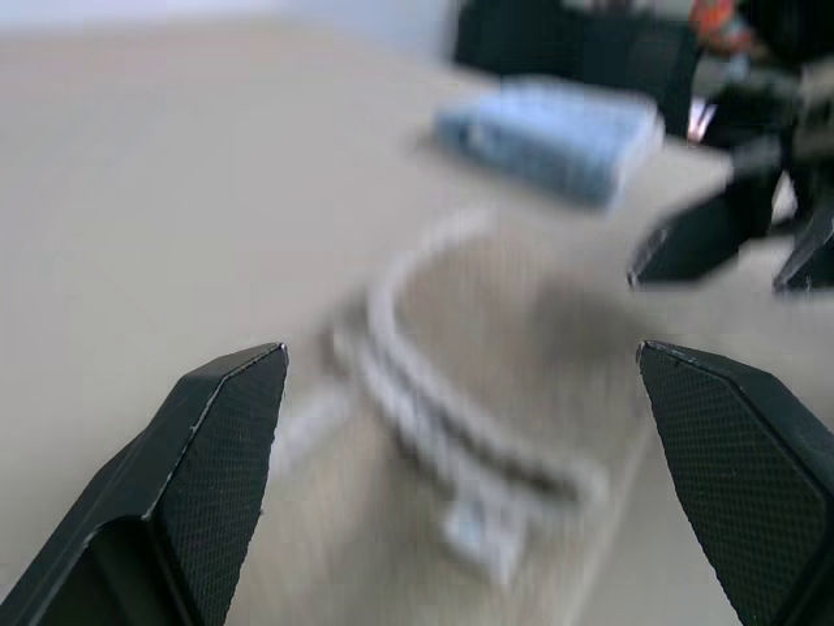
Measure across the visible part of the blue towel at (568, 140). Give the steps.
Real size ≈ 16.5 cm
Edge pixels: (438, 115), (646, 156)
Apparent size = √((646 - 438)² + (156 - 115)²) = 212 px
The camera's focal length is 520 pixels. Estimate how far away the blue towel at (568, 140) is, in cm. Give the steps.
Depth = focal length · real size / apparent size = 520 · 16.5 / 212 = 40.5 cm
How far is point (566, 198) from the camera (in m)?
0.394
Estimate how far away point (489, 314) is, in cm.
24.9
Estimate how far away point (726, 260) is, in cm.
19.2
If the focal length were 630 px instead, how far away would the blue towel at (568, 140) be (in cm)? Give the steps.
Depth = focal length · real size / apparent size = 630 · 16.5 / 212 = 49.0 cm
